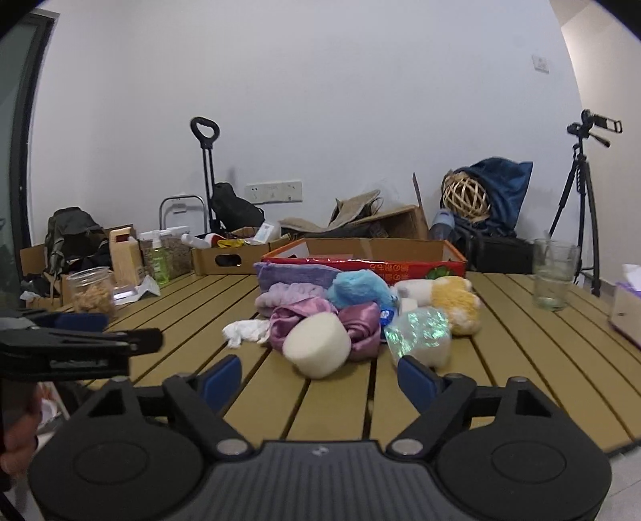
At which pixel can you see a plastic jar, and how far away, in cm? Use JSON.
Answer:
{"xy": [91, 291], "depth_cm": 39.3}

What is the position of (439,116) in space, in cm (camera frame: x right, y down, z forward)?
(48.2, -71.4, 100.5)

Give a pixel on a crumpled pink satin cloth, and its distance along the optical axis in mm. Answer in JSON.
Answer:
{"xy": [360, 327], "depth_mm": 289}

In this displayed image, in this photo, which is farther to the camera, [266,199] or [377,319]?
[266,199]

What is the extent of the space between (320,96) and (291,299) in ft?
3.531

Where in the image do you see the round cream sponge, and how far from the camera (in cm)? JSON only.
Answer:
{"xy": [317, 350], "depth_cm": 26.1}

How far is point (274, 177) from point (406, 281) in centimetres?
99.4

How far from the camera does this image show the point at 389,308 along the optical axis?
36.9 cm

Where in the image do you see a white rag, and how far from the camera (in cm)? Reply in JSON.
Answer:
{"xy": [244, 333], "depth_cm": 35.2}

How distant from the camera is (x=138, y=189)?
1.334 meters

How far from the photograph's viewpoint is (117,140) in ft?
4.140

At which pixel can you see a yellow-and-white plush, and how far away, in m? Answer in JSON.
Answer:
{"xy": [452, 299], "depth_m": 0.331}

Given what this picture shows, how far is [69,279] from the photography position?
1.233 feet

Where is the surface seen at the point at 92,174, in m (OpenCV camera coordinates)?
(-1.435, -0.722, 1.348)

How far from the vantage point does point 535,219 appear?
1.035m

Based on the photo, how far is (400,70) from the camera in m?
0.972

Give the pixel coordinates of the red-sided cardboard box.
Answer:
[362, 257]

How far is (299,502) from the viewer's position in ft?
0.134

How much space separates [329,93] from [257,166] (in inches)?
17.85

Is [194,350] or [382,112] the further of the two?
[382,112]

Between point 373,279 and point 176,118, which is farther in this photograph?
point 176,118

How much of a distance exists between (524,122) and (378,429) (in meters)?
1.383

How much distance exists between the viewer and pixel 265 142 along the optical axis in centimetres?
117.3
